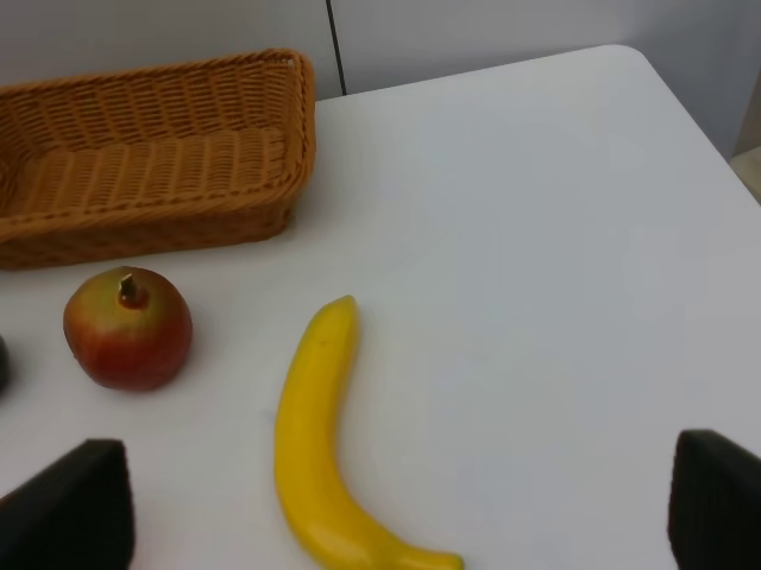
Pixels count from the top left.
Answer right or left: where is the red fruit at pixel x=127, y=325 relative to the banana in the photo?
Left.
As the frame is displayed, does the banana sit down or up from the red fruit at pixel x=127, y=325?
Down.
